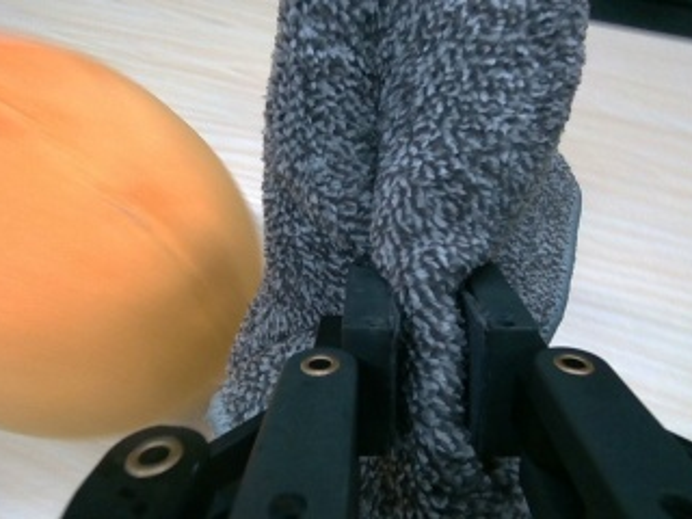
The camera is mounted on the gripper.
The image puts the grey cloth at x=440, y=128 at a depth of 8.0 cm.
The depth of the spot at pixel x=491, y=61 is 7.7 cm.
The real-world distance between the grey cloth at x=440, y=128 and the spot at pixel x=511, y=135 is approximately 1.2 cm.
The estimated depth of the spot at pixel x=247, y=24 from the camera is 43.0 cm.
